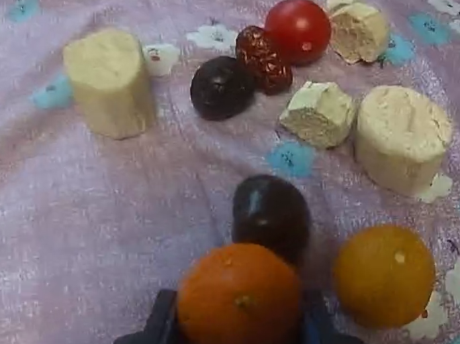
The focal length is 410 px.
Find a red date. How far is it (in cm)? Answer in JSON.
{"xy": [262, 60], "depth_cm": 15.9}
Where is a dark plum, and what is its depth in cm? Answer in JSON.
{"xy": [270, 216], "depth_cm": 12.3}
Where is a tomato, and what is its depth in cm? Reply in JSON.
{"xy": [299, 30], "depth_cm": 16.2}
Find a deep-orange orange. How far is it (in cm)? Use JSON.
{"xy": [240, 314], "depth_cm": 10.2}
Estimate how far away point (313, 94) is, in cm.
14.5
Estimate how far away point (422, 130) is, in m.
0.13
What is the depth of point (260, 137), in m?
0.16
